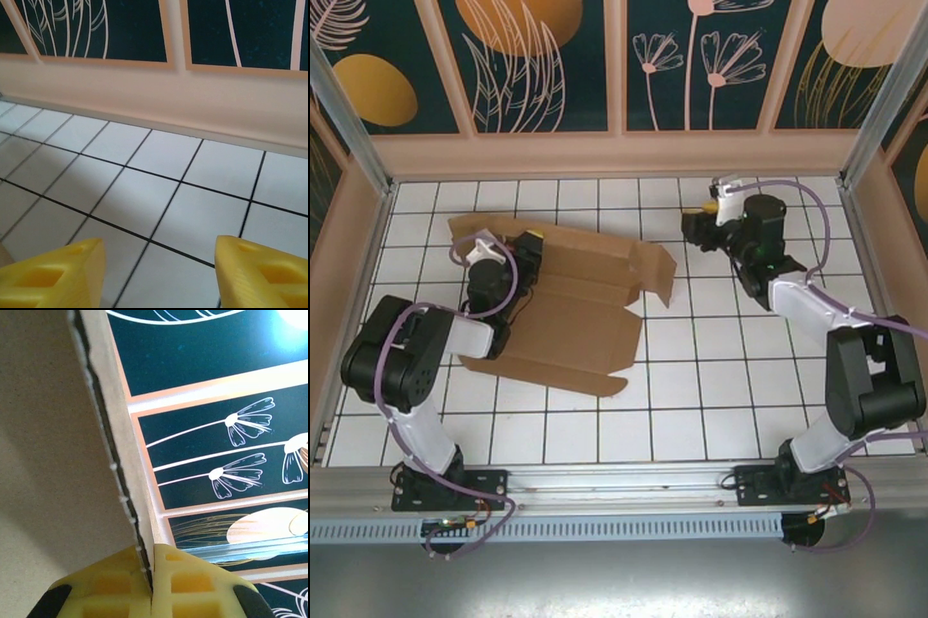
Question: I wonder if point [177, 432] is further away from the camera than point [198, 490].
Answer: no

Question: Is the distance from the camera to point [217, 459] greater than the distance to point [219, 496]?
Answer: no

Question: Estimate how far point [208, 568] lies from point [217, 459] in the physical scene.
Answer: approx. 19.1 inches

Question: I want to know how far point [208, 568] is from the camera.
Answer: approx. 2.9 inches

